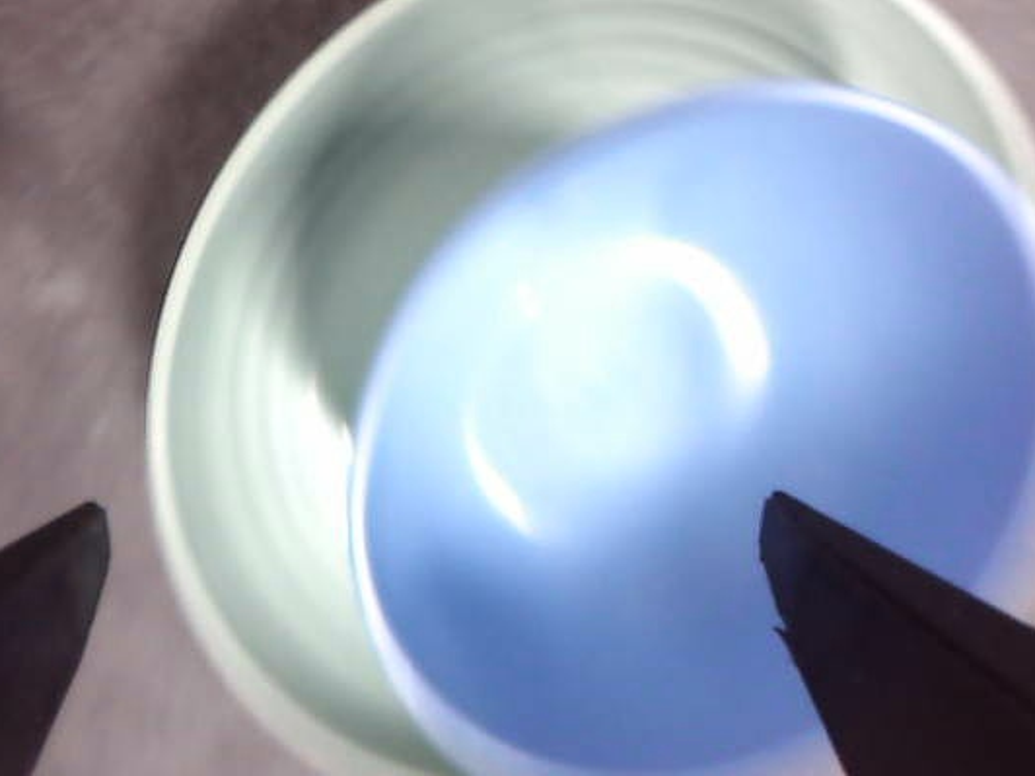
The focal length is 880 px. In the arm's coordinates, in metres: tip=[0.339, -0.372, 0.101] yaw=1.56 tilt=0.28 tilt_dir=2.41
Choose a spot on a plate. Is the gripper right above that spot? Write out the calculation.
Plate: at (288, 349)
Where the gripper would land: (400, 433)
Error right in the image: about -0.020 m
Error up in the image: about 0.013 m
Image right, in the arm's axes = (cos(yaw), sin(yaw)) = (cos(1.56), sin(1.56)) = (0.011, 1.000)
Image up, in the arm's axes = (-sin(yaw), cos(yaw)) = (-1.000, 0.011)
Move = error right * image right + error up * image up = -0.020 * (0.011, 1.000) + 0.013 * (-1.000, 0.011) = (-0.013, -0.020) m
Target = tip + move = (0.339, -0.372) + (-0.013, -0.020) = (0.326, -0.392) m
Length of the move = sqrt((-0.013)^2 + (-0.020)^2) = 0.024 m
Lined up (within 0.02 m)? 0.024 >= 0.02, so no
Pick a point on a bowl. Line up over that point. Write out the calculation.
Bowl: at (678, 465)
Where the gripper would land: (400, 433)
Error right in the image: about 0.070 m
Error up in the image: about -0.020 m
Image right, in the arm's axes = (cos(yaw), sin(yaw)) = (cos(1.56), sin(1.56)) = (0.011, 1.000)
Image up, in the arm's axes = (-sin(yaw), cos(yaw)) = (-1.000, 0.011)
Move = error right * image right + error up * image up = 0.070 * (0.011, 1.000) + (-0.020) * (-1.000, 0.011) = (0.021, 0.070) m
Target = tip + move = (0.339, -0.372) + (0.021, 0.070) = (0.360, -0.302) m
Length of the move = sqrt(0.021^2 + 0.070^2) = 0.073 m
Already lined up (within 0.02 m)? 0.073 >= 0.02, so no
